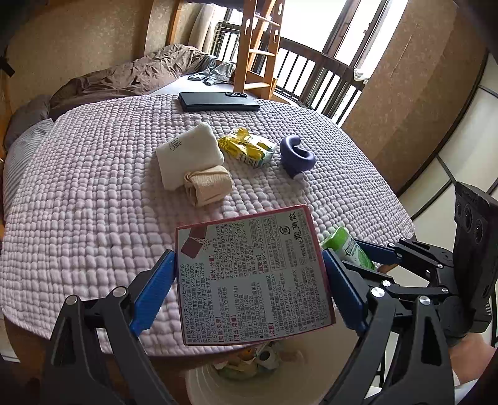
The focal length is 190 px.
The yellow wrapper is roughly 2.8 in across.
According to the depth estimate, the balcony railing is 64.0 in from the camera.
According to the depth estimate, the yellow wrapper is 9.7 in from the camera.
